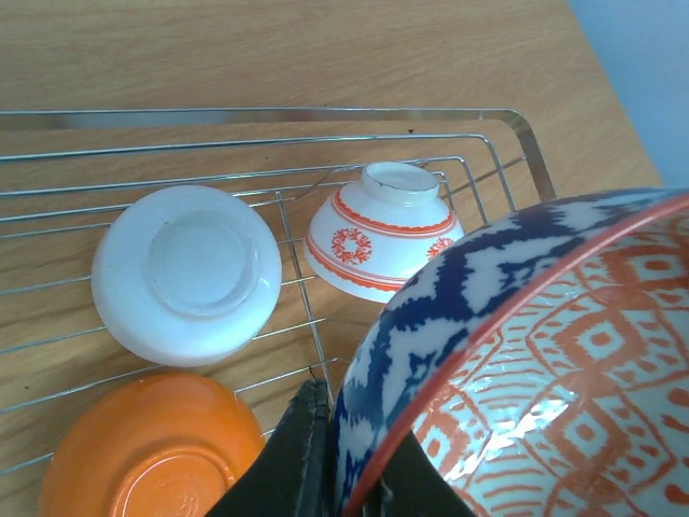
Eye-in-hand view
[INFO] gripper proximity winner the orange bowl at (166, 444) vs the dish rack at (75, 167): orange bowl
[INFO] the white bowl at (187, 269) observed depth (inches): 8.6
[INFO] sideways alignment to the white bowl at (187, 269) (inches; positive means right): -3.2
